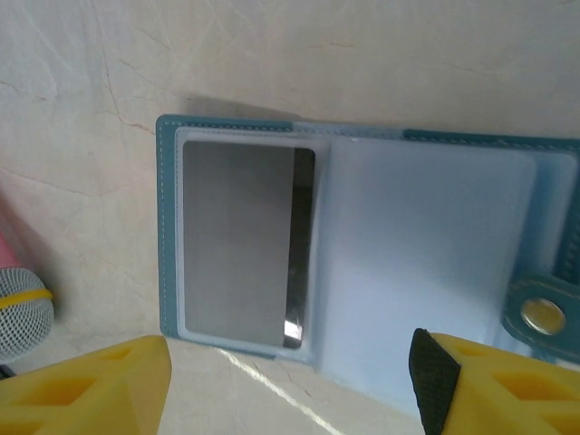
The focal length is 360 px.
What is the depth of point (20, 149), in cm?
21.6
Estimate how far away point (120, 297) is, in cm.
20.5
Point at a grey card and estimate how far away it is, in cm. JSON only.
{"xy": [237, 241], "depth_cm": 14.9}
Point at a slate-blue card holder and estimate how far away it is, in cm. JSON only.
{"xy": [426, 262], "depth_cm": 12.1}
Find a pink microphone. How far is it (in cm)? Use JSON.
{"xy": [22, 313], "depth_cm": 20.2}
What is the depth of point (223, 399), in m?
0.189
